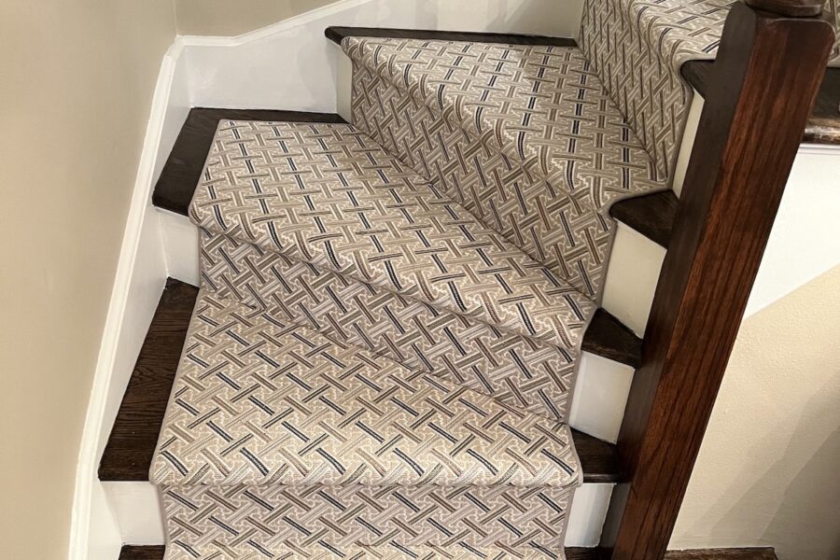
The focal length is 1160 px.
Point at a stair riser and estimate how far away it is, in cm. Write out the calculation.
Location: (151, 512)
Endpoints: (114, 512), (603, 512)
Span in the image = 603 − 114 = 489 px
Real span ≈ 87.0 cm
Distance from the camera = focal length × real span ÷ span in the image = 1160 × 87.0 ÷ 489 = 206.4 cm
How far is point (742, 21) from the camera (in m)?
1.682
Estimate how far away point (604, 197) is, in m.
2.006
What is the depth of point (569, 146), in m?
2.131
